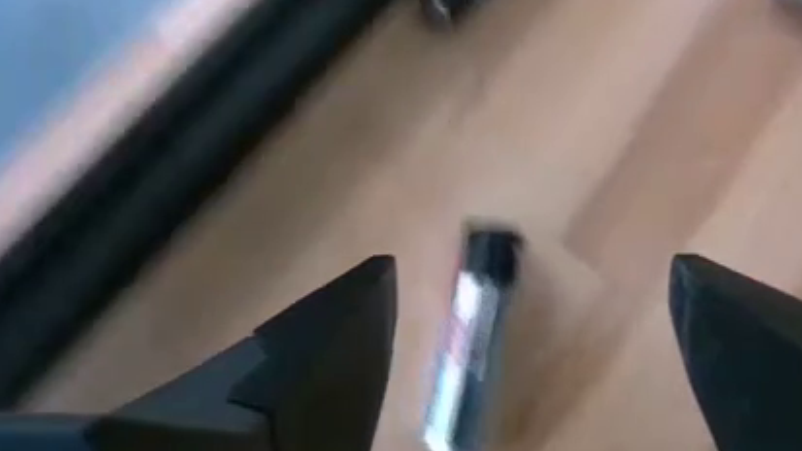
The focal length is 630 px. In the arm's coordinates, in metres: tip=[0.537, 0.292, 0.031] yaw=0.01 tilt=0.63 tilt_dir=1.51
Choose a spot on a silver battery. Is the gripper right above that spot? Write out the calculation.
Silver battery: at (467, 345)
Where the gripper would land: (525, 302)
Error right in the picture ≈ -0.013 m
Error up in the picture ≈ -0.009 m
Picture right, in the arm's axes = (cos(yaw), sin(yaw)) = (cos(0.01), sin(0.01)) = (1.000, 0.010)
Picture up, in the arm's axes = (-sin(yaw), cos(yaw)) = (-0.010, 1.000)
Move = error right · picture right + error up · picture up = -0.013 · (1.000, 0.010) + (-0.009) · (-0.010, 1.000) = (-0.013, -0.009) m
New position = tip + move = (0.537, 0.292) + (-0.013, -0.009) = (0.524, 0.283) m
Distance to move = √((-0.013)² + (-0.009)²) = 0.016 m
Lined up (within 0.02 m)? 0.016 < 0.02, so yes
